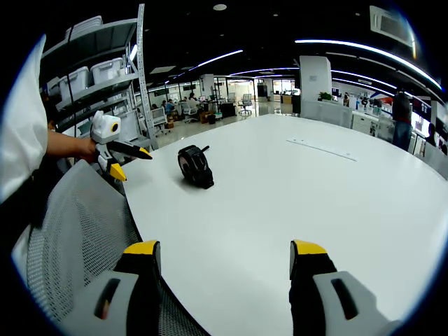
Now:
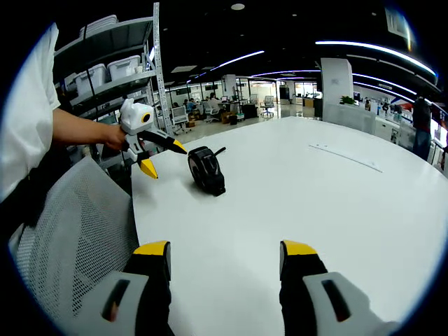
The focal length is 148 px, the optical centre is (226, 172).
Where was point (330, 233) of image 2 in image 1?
[310, 212]
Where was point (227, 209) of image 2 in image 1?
[218, 199]
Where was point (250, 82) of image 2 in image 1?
[228, 81]
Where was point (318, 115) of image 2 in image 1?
[297, 111]
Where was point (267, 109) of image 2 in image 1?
[245, 107]
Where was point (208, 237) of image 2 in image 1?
[204, 224]
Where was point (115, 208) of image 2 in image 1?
[112, 207]
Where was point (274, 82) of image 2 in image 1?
[252, 81]
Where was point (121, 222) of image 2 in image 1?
[119, 221]
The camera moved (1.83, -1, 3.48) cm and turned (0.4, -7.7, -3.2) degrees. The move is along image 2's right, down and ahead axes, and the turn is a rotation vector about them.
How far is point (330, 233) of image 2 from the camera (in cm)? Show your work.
Same point in image 1: (310, 212)
Lens distortion: too large to triangulate
Depth ≈ 17.0 cm
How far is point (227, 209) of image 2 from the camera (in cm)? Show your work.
Same point in image 1: (218, 199)
Lens distortion: small
With the camera's turn undone = (218, 199) rotated by (-0.4, 7.7, 3.2) degrees = (236, 200)
Parallax in x = 236 − 227 = 9 px, too small to triangulate
Depth ≈ 25.7 cm
